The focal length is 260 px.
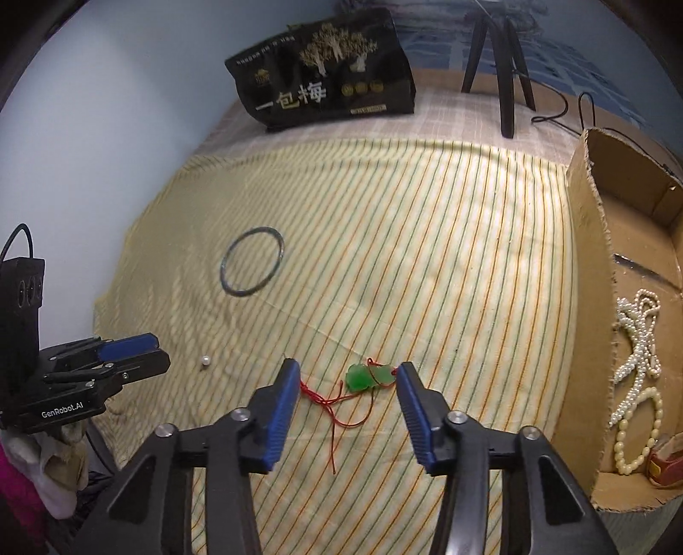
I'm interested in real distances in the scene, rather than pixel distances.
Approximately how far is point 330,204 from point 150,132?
421 millimetres

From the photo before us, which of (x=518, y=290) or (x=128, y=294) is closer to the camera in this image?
(x=518, y=290)

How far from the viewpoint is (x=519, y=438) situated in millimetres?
60

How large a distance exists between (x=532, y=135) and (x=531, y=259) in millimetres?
184

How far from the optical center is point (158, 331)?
23.7cm

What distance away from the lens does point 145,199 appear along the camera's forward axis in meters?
0.363

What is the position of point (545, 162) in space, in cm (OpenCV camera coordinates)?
(20.1, -13.4, 17.8)

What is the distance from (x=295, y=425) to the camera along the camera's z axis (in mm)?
160

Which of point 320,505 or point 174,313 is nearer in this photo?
point 320,505

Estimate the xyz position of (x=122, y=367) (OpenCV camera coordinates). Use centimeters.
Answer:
(-14.6, 4.7, 12.3)

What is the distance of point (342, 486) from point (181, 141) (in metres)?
0.594

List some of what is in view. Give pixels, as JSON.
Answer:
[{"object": "cardboard box", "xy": [591, 264]}, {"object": "red cord", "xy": [371, 403]}, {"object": "bead bracelet", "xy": [640, 431]}]

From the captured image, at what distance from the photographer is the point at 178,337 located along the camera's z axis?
224 millimetres

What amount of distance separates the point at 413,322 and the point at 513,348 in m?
0.068

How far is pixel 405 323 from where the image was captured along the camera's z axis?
0.542 feet

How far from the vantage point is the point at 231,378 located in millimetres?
190

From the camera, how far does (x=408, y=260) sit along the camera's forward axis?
7.18 inches

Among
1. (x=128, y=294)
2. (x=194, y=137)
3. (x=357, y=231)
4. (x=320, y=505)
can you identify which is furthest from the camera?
(x=194, y=137)
